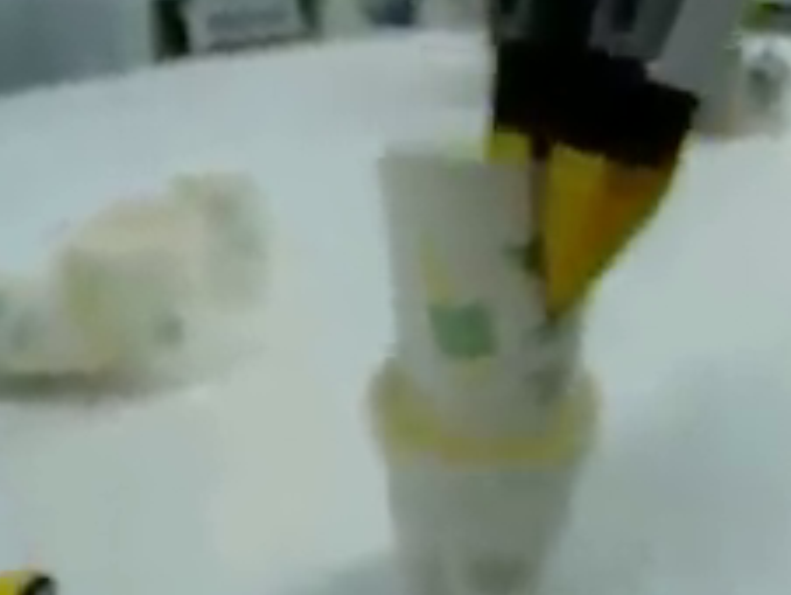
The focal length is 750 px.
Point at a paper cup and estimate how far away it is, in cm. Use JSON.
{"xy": [481, 348], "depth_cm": 20.5}
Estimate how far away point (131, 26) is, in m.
2.639
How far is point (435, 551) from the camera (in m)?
0.242
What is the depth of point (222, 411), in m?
0.355
